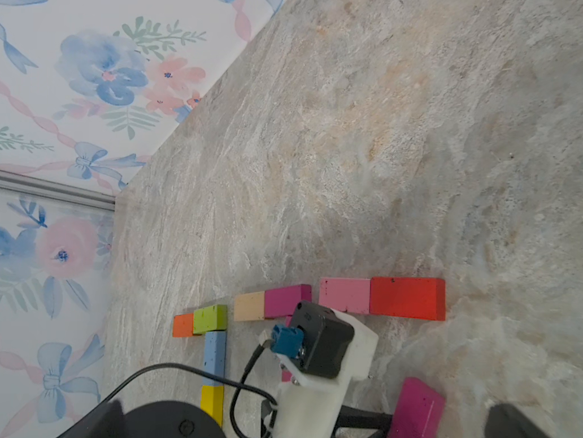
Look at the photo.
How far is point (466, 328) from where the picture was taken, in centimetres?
27.8 cm

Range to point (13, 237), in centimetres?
86.9 cm

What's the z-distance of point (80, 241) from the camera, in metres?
0.949 m

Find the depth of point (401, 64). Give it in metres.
0.371 m

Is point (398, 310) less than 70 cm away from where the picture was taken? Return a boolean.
true

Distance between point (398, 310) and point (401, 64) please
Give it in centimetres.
22.5 cm

